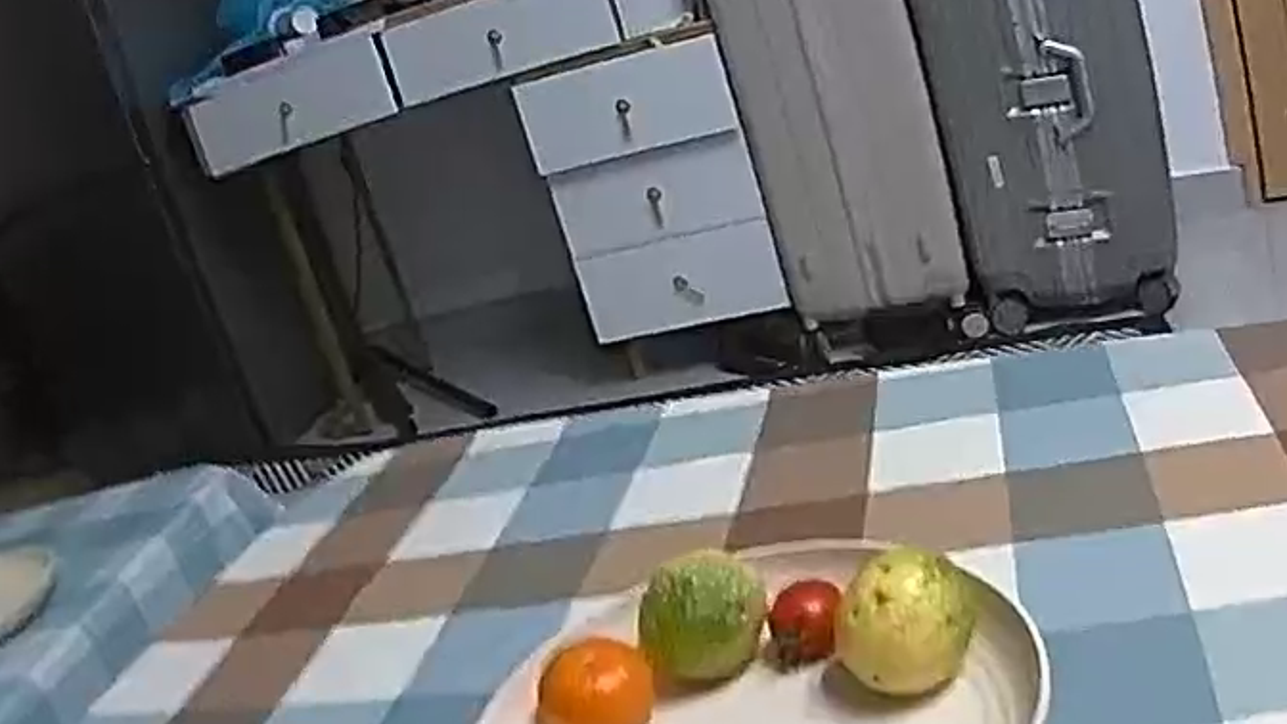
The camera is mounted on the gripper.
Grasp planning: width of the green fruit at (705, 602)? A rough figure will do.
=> Roughly 5 cm
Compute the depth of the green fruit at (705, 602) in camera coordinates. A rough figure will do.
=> Roughly 43 cm
